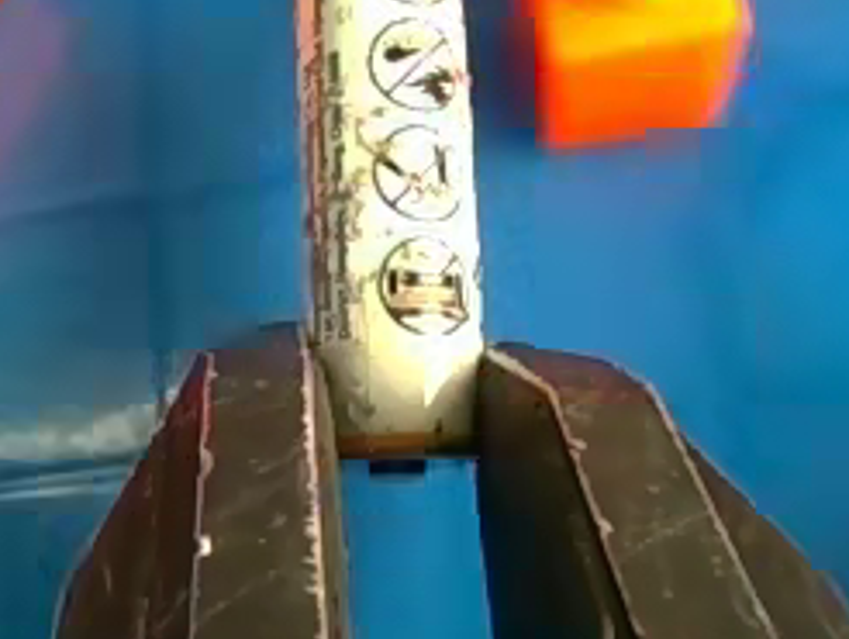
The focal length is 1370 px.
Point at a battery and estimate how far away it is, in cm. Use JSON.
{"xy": [388, 132], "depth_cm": 11.4}
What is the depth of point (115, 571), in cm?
7.4
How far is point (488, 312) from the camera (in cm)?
10.9
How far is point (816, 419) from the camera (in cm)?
10.7
